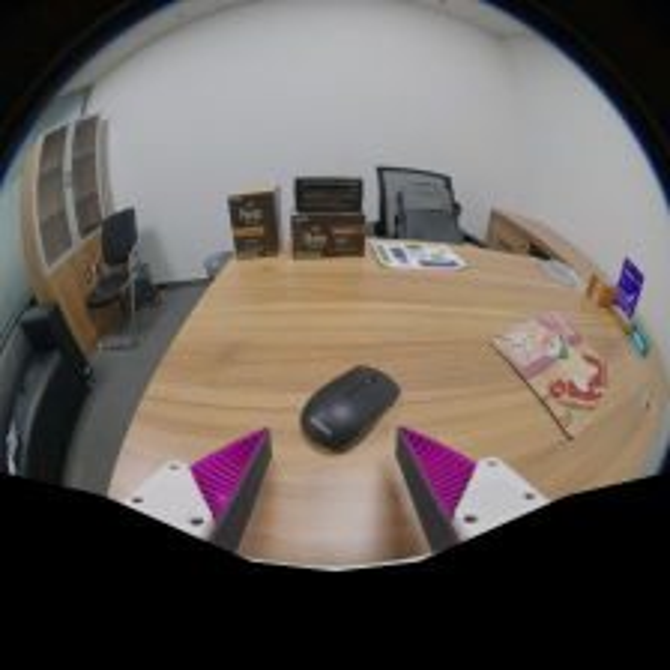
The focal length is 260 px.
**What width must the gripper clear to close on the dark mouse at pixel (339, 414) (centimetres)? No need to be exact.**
6

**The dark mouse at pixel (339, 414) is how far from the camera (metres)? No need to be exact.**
0.22

